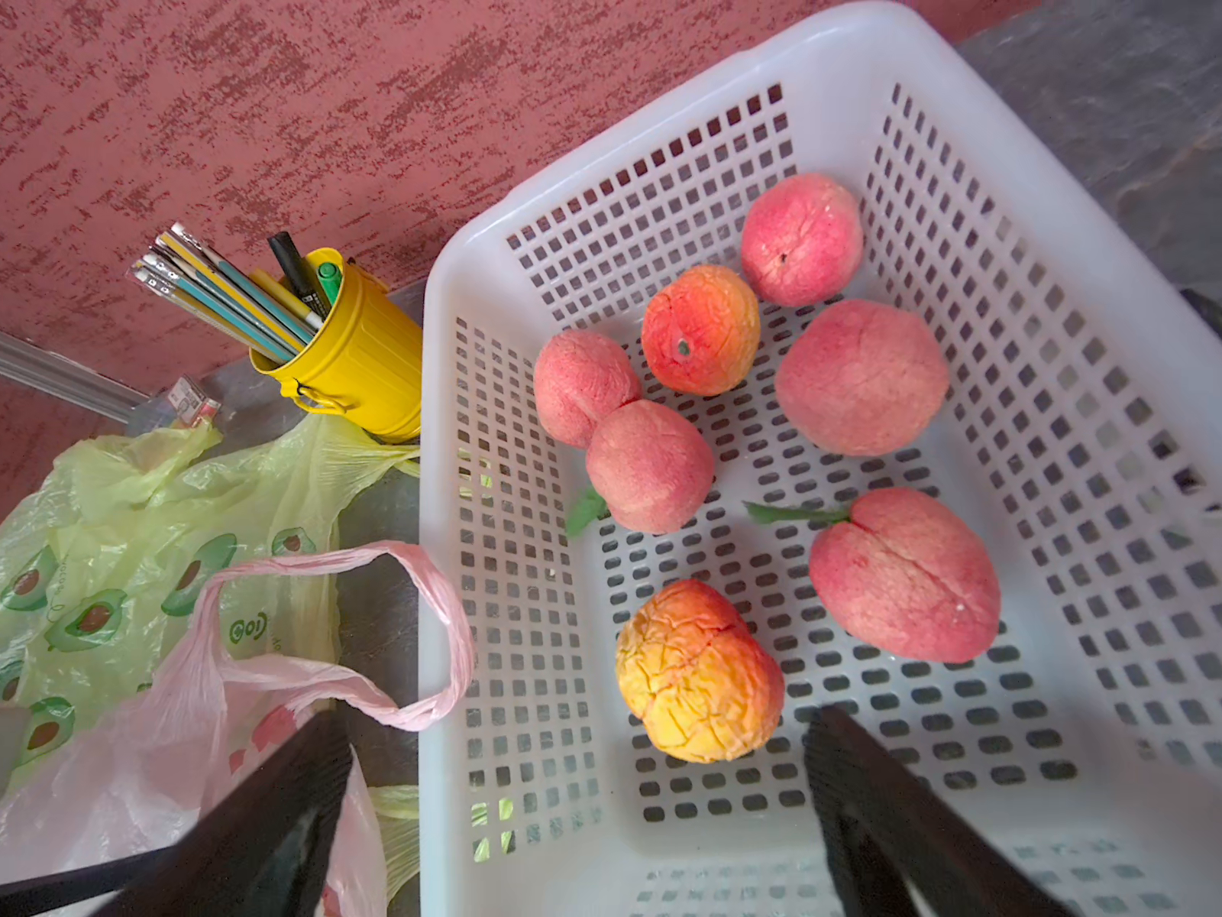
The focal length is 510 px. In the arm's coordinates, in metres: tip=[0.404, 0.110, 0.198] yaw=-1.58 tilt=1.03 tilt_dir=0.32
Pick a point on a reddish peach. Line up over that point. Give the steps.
Reddish peach: pixel (803, 227)
Spot straight below the gripper: (731, 741)
Error right in the picture: about 0.067 m
Error up in the picture: about 0.214 m
Picture right, in the arm's axes = (cos(yaw), sin(yaw)) = (cos(-1.58), sin(-1.58)) = (-0.009, -1.000)
Picture up, in the arm's axes = (-sin(yaw), cos(yaw)) = (1.000, -0.009)
Move = error right * picture right + error up * picture up = 0.067 * (-0.009, -1.000) + 0.214 * (1.000, -0.009) = (0.213, -0.069) m
Goal = tip + move = (0.404, 0.110) + (0.213, -0.069) = (0.617, 0.041) m
Distance to move = sqrt(0.213^2 + (-0.069)^2) = 0.224 m
Lined up before the move (within 0.02 m)? 0.224 >= 0.02, so no
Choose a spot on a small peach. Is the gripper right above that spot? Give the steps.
Small peach: pixel (585, 380)
Spot straight below the gripper: (731, 741)
Error right in the picture: about -0.053 m
Error up in the picture: about 0.163 m
Picture right, in the arm's axes = (cos(yaw), sin(yaw)) = (cos(-1.58), sin(-1.58)) = (-0.009, -1.000)
Picture up, in the arm's axes = (-sin(yaw), cos(yaw)) = (1.000, -0.009)
Move = error right * picture right + error up * picture up = -0.053 * (-0.009, -1.000) + 0.163 * (1.000, -0.009) = (0.163, 0.052) m
Goal = tip + move = (0.404, 0.110) + (0.163, 0.052) = (0.567, 0.162) m
Distance to move = sqrt(0.163^2 + 0.052^2) = 0.171 m
Lined up (within 0.02 m)? 0.171 >= 0.02, so no
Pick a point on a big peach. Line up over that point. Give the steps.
Big peach: pixel (651, 460)
Spot straight below the gripper: (731, 741)
Error right in the picture: about -0.021 m
Error up in the picture: about 0.112 m
Picture right, in the arm's axes = (cos(yaw), sin(yaw)) = (cos(-1.58), sin(-1.58)) = (-0.009, -1.000)
Picture up, in the arm's axes = (-sin(yaw), cos(yaw)) = (1.000, -0.009)
Move = error right * picture right + error up * picture up = -0.021 * (-0.009, -1.000) + 0.112 * (1.000, -0.009) = (0.112, 0.020) m
Goal = tip + move = (0.404, 0.110) + (0.112, 0.020) = (0.516, 0.130) m
Distance to move = sqrt(0.112^2 + 0.020^2) = 0.114 m
Lined up before the move (within 0.02 m)? 0.114 >= 0.02, so no
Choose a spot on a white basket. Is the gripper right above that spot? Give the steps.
White basket: pixel (1114, 743)
Spot straight below the gripper: (731, 741)
Error right in the picture: about 0.123 m
Error up in the picture: about 0.001 m
Picture right, in the arm's axes = (cos(yaw), sin(yaw)) = (cos(-1.58), sin(-1.58)) = (-0.009, -1.000)
Picture up, in the arm's axes = (-sin(yaw), cos(yaw)) = (1.000, -0.009)
Move = error right * picture right + error up * picture up = 0.123 * (-0.009, -1.000) + 0.001 * (1.000, -0.009) = (0.000, -0.123) m
Goal = tip + move = (0.404, 0.110) + (0.000, -0.123) = (0.404, -0.013) m
Distance to move = sqrt(0.000^2 + (-0.123)^2) = 0.123 m
Lined up (within 0.02 m)? 0.123 >= 0.02, so no
